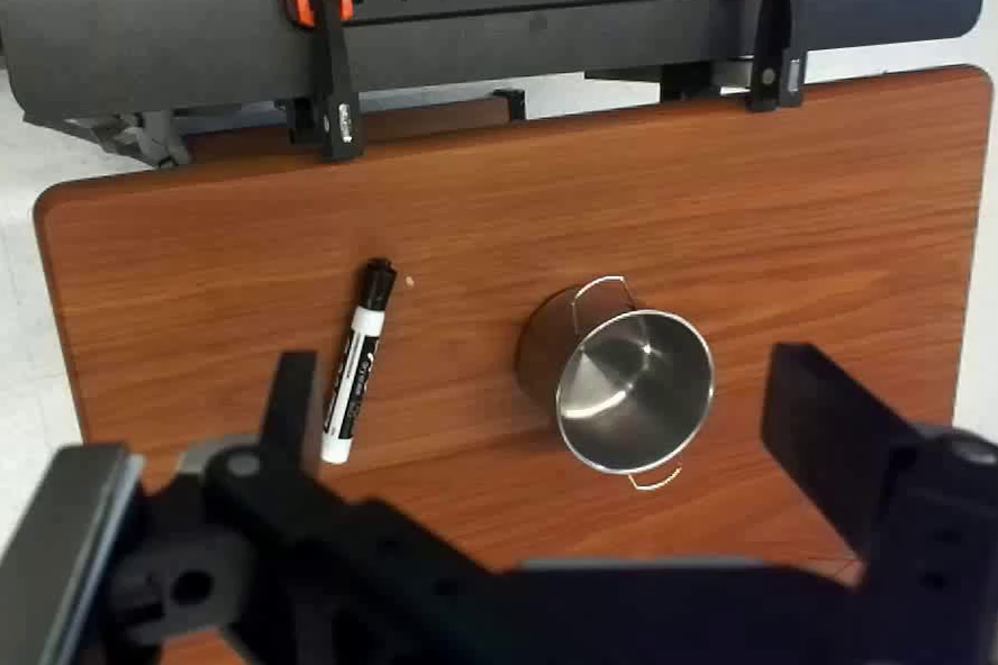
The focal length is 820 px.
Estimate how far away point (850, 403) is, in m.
0.133
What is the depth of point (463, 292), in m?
0.489
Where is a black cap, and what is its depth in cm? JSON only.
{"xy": [381, 273], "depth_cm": 46.2}
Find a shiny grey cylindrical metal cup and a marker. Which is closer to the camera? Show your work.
Shiny grey cylindrical metal cup: at (615, 361), depth ~ 52.7 cm
Marker: at (361, 349), depth ~ 47.5 cm
Depths: 47.5 < 52.7
Closer: marker
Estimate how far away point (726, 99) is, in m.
0.498
